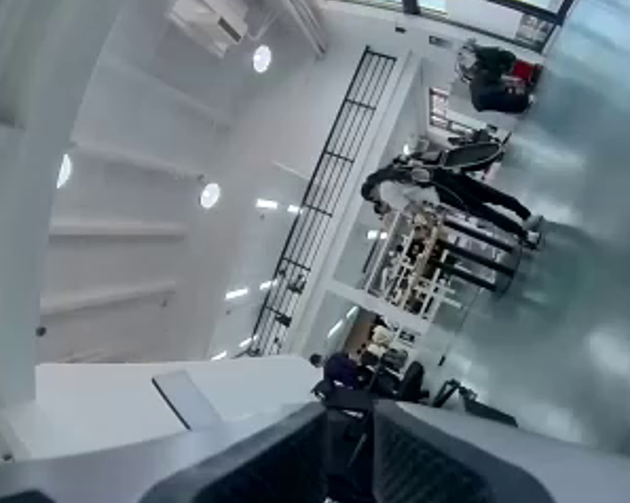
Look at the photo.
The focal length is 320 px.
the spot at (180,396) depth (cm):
173
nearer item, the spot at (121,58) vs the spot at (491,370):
spot at (491,370)
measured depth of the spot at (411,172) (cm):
242
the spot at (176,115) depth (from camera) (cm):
622
